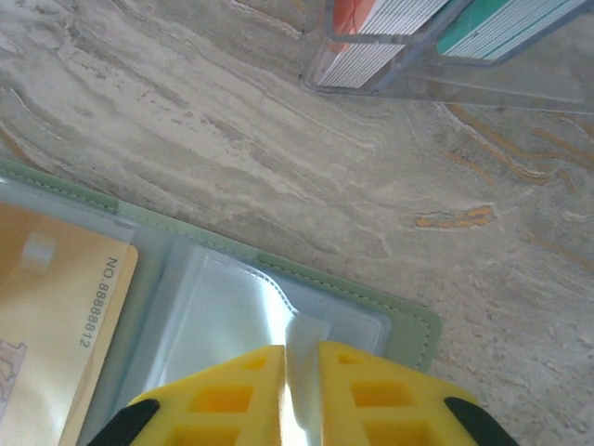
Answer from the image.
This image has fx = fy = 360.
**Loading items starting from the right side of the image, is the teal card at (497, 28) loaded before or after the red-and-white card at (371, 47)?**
before

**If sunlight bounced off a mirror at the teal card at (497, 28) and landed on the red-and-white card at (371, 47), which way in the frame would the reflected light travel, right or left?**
left

